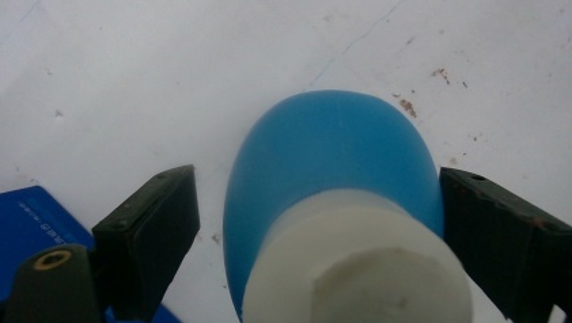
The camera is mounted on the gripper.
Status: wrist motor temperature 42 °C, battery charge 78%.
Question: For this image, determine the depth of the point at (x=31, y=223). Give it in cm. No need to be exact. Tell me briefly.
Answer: Somewhere near 20 cm.

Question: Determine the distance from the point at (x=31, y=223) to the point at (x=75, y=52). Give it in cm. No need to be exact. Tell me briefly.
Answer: Roughly 12 cm.

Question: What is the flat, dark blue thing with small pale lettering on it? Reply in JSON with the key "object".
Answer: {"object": "flat blue card or box with small printed text"}

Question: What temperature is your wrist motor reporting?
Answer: 42 °C

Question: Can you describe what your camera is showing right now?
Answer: A blue rounded object with a whitish cap-like top sits between two black gripper fingers, above a pale, slightly dirty surface with a flat blue item at the left edge.

